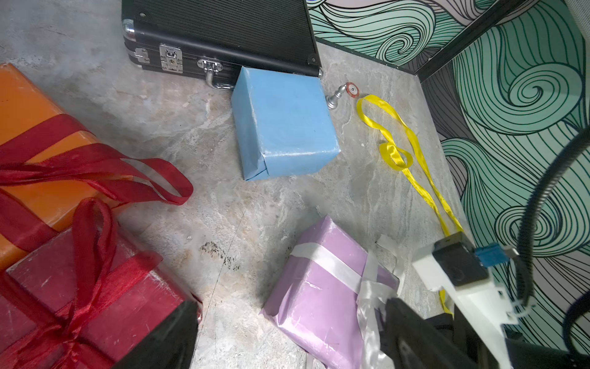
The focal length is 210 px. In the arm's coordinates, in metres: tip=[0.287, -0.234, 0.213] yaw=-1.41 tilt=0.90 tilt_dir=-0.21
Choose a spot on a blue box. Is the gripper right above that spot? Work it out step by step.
Blue box: pixel (287, 140)
Spot straight below the gripper: (224, 282)
Gap right in the picture ≈ 0.052 m
Gap up in the picture ≈ 0.169 m
Picture right, in the arm's axes = (cos(yaw), sin(yaw)) = (cos(-1.41), sin(-1.41)) = (0.160, -0.987)
Picture up, in the arm's axes = (-sin(yaw), cos(yaw)) = (0.987, 0.160)
Move = gap right × picture right + gap up × picture up = 0.052 × (0.160, -0.987) + 0.169 × (0.987, 0.160) = (0.175, -0.024) m
New position = tip + move = (0.287, -0.234) + (0.175, -0.024) = (0.462, -0.258) m
Distance to move = √(0.175² + (-0.024)²) = 0.177 m
Lined up (within 0.02 m)? 0.177 ≥ 0.02, so no
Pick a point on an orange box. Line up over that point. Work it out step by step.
Orange box: pixel (52, 199)
Spot straight below the gripper: (224, 282)
Gap right in the picture ≈ -0.153 m
Gap up in the picture ≈ 0.065 m
Picture right, in the arm's axes = (cos(yaw), sin(yaw)) = (cos(-1.41), sin(-1.41)) = (0.160, -0.987)
Picture up, in the arm's axes = (-sin(yaw), cos(yaw)) = (0.987, 0.160)
Move = gap right × picture right + gap up × picture up = -0.153 × (0.160, -0.987) + 0.065 × (0.987, 0.160) = (0.040, 0.161) m
New position = tip + move = (0.287, -0.234) + (0.040, 0.161) = (0.327, -0.073) m
Distance to move = √(0.040² + 0.161²) = 0.166 m
Already lined up (within 0.02 m)? 0.166 ≥ 0.02, so no
